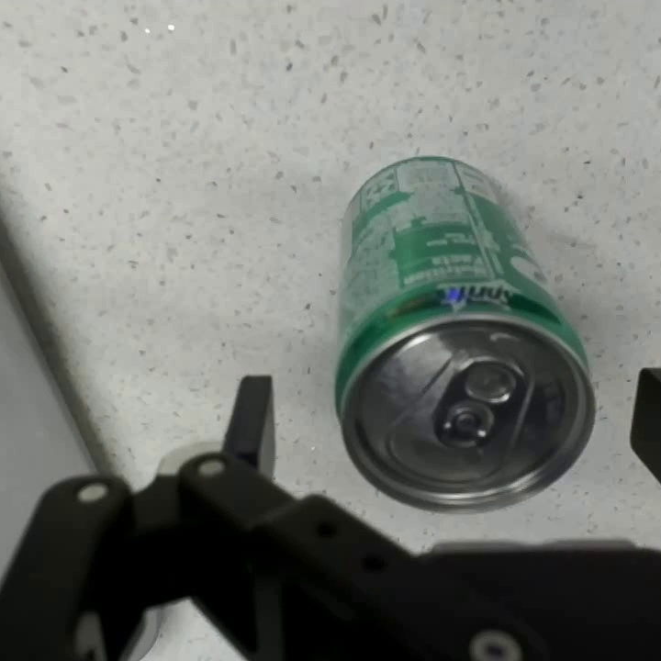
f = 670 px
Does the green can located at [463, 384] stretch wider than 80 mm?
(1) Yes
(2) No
(2)

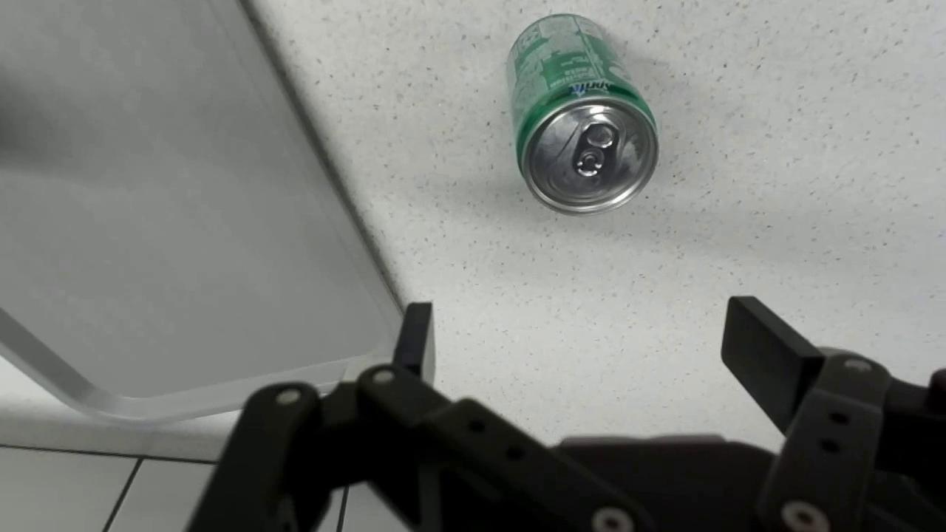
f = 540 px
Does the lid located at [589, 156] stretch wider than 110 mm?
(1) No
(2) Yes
(1)

